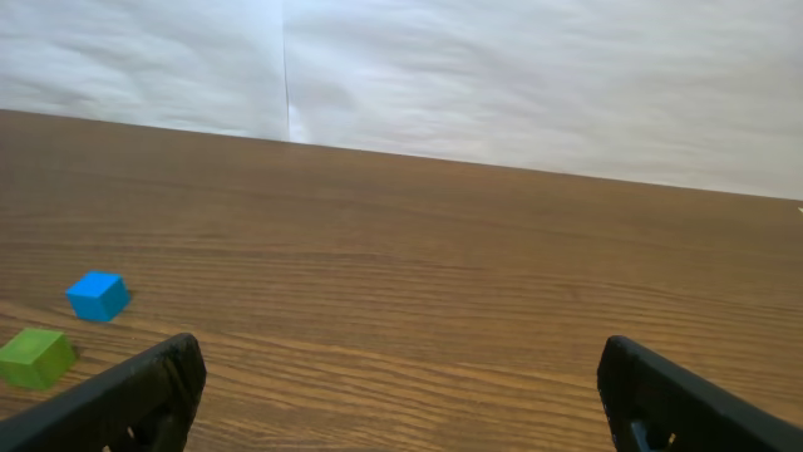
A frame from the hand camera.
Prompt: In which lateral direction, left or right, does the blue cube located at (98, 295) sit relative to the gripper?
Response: left

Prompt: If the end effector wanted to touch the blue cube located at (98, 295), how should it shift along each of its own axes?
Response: left by 9.0 inches, down by 4.5 inches and forward by 6.6 inches

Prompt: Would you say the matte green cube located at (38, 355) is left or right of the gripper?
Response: left

